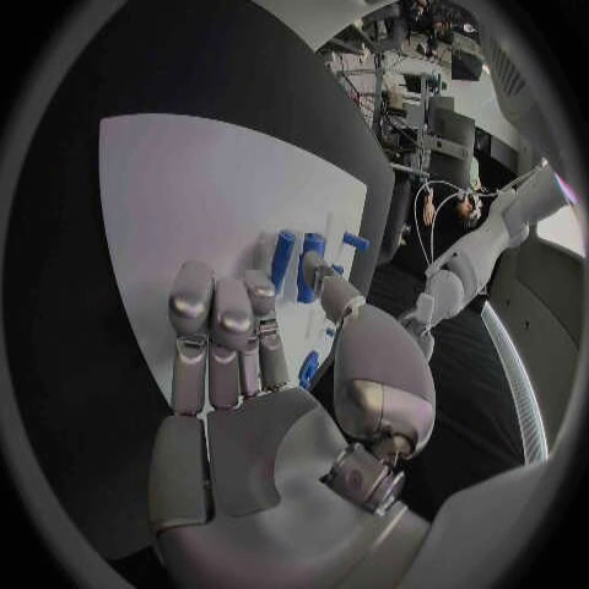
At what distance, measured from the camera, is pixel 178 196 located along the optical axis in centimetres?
7.8

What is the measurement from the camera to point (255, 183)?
11.5 centimetres

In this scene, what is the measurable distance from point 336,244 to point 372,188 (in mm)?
199

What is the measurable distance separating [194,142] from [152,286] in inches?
2.92

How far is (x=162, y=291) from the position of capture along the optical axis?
8.8 centimetres

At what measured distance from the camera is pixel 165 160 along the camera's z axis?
2.51 inches

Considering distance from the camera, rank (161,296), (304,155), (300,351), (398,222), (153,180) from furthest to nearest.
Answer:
(398,222)
(300,351)
(304,155)
(161,296)
(153,180)

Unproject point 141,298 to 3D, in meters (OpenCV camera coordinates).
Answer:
(-0.091, 0.002, 0.078)

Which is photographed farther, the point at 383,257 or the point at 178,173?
the point at 383,257

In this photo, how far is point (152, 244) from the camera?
0.246 ft

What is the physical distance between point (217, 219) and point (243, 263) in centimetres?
3.8

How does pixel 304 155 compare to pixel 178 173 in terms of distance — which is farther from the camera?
pixel 304 155

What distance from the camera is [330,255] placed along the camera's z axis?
245mm

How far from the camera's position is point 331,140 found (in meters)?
0.168

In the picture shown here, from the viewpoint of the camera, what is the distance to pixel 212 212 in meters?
0.099

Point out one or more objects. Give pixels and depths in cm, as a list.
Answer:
- blue cylinder (314, 244): 15.6 cm

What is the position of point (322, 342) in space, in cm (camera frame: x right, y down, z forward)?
(7.6, 9.3, 38.2)
